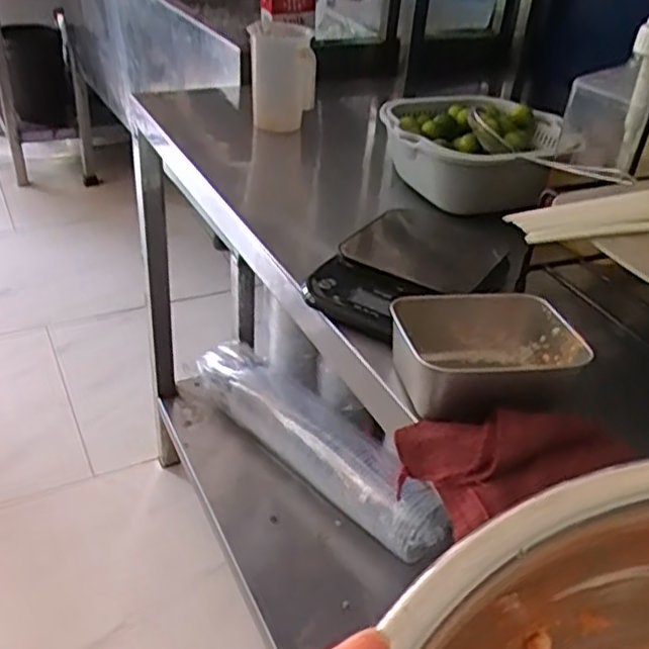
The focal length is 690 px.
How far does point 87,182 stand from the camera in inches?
102.37

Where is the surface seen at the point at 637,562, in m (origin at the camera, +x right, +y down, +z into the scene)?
(0.096, 0.073, 0.212)

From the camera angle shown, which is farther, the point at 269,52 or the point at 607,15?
the point at 607,15

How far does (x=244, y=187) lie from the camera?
1.014 meters

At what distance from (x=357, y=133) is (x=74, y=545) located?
0.980m

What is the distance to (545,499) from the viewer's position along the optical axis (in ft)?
0.619

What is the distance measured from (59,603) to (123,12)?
1586 mm

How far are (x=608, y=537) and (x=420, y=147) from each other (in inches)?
24.76

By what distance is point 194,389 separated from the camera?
1364 millimetres

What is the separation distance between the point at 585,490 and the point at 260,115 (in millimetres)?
906

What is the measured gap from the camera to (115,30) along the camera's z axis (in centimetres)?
211.1

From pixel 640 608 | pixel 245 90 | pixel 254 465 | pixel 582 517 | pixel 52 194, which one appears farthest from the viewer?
pixel 52 194

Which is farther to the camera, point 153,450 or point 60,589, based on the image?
point 153,450

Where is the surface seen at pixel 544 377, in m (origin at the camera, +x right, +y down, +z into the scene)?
(0.154, 0.037, 0.487)

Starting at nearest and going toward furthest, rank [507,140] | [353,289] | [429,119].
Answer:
[353,289] < [507,140] < [429,119]

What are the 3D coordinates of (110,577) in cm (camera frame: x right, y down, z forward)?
(-38.4, 45.5, 124.8)

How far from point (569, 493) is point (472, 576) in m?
0.036

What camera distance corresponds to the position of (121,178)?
8.264 feet

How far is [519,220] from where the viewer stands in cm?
53.9

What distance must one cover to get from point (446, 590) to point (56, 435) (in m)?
1.470

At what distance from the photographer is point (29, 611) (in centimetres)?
121.7

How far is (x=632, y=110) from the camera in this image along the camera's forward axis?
2.295ft

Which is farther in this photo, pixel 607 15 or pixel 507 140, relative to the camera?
pixel 607 15
